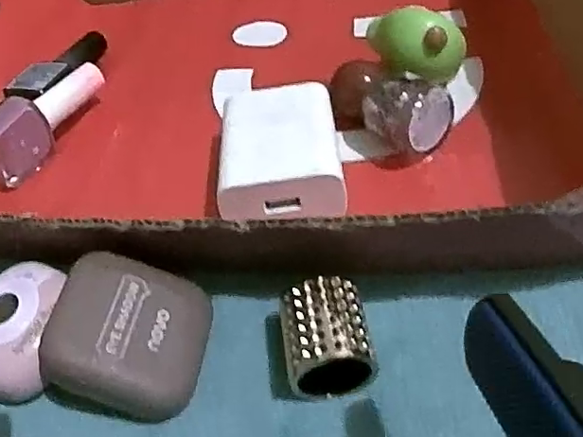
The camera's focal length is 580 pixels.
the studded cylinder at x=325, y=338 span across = 24 millimeters.
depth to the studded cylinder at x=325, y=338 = 149 millimeters.
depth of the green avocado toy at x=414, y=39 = 235 millimeters.
